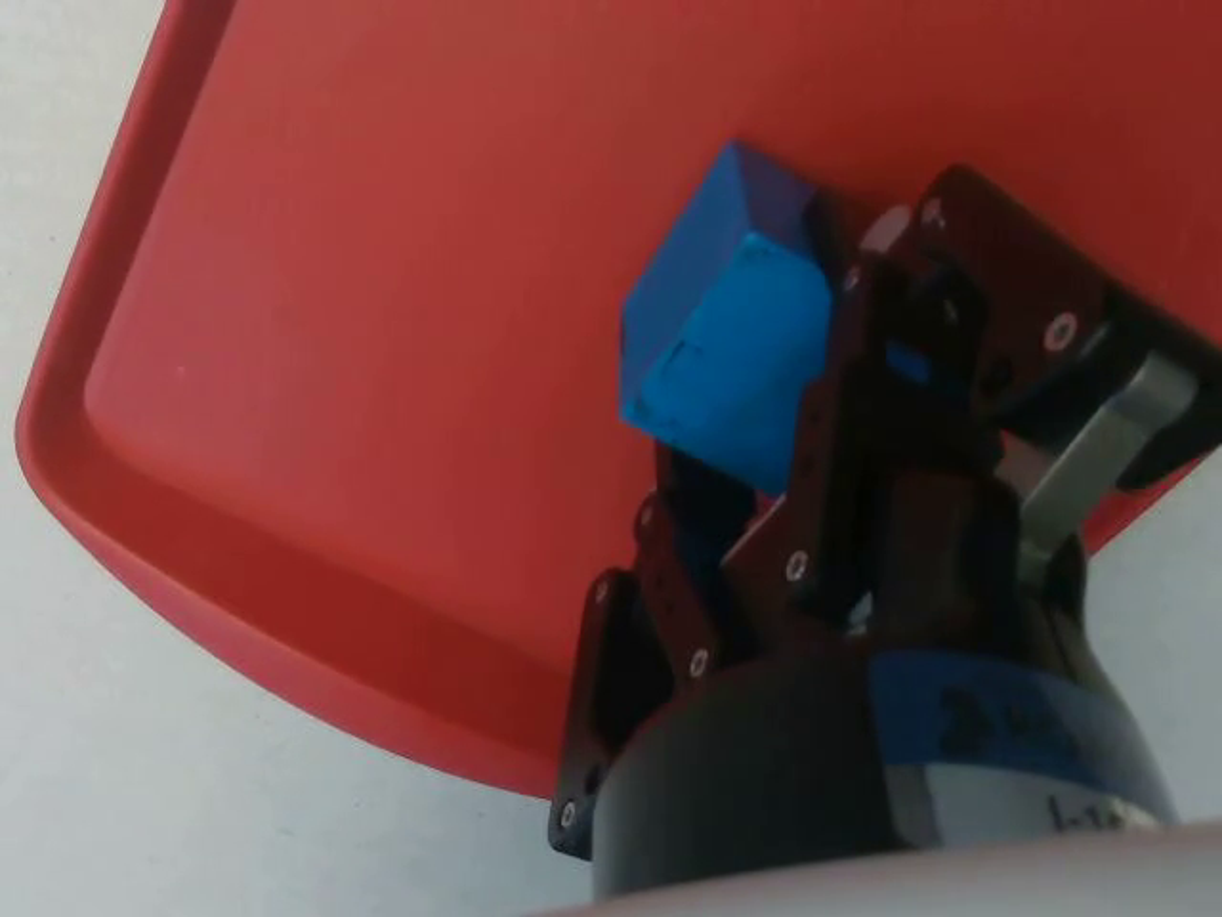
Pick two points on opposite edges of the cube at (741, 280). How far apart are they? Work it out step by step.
Actual span ≈ 6.8 cm
Opposite edges: (684, 453), (780, 165)
Span in the image = sqrt((780 - 684)^2 + (453 - 165)^2) = 304 px
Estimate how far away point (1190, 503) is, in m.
0.32
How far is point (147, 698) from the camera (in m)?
0.39
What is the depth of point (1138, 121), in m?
0.25
